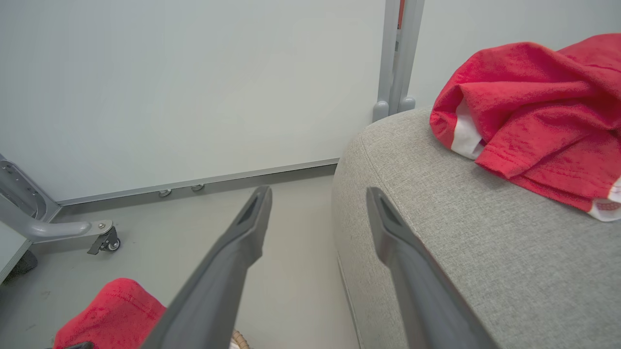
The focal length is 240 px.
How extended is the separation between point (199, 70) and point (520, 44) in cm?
50.7

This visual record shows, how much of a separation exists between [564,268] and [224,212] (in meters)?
0.658

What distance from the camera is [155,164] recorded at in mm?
610

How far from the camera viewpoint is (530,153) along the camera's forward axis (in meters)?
0.174

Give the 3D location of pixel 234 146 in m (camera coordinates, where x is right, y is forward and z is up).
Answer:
(-0.194, 0.606, 0.072)

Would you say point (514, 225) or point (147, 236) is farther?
point (147, 236)

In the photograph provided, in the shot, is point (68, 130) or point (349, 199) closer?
point (349, 199)

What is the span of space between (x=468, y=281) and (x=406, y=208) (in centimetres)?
7.4

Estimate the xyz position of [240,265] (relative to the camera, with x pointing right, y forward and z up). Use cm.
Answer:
(-2.2, 7.6, -2.9)

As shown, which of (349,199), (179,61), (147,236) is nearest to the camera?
(349,199)

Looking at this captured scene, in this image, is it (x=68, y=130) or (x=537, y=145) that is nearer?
(x=537, y=145)

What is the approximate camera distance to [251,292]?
0.490 meters

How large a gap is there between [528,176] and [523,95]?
0.207ft

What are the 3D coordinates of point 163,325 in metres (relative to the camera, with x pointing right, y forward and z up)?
(-0.034, 0.054, -0.035)

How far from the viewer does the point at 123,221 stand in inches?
26.56

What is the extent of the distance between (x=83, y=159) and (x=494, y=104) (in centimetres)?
81.0

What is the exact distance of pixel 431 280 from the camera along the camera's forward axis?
0.208 ft

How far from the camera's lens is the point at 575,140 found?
16.6 cm

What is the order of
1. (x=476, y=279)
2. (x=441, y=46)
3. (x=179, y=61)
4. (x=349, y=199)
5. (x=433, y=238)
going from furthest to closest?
(x=441, y=46) > (x=179, y=61) > (x=349, y=199) > (x=433, y=238) > (x=476, y=279)

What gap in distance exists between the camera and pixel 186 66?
0.473m

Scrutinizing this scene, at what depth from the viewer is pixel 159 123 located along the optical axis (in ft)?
1.775

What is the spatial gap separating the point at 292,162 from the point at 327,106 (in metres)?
0.182

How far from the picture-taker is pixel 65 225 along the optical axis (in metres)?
0.554
